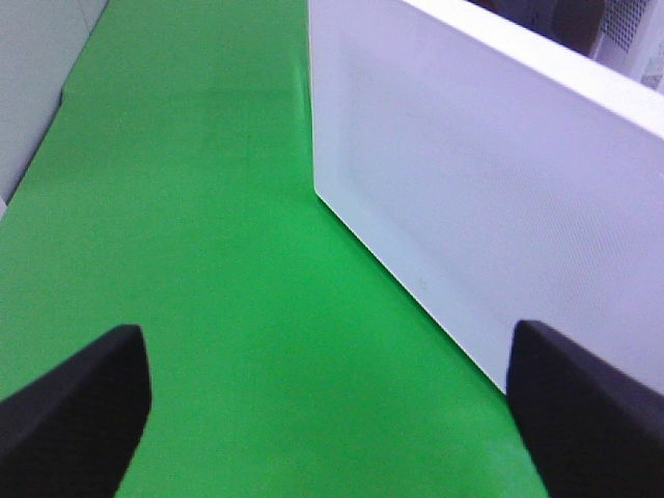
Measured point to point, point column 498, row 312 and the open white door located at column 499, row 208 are eighty-six millimetres apart.
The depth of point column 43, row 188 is five hundred seventy-seven millimetres.
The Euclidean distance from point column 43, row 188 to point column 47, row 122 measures one hundred forty-five millimetres.
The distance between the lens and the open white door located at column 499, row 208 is three hundred five millimetres.
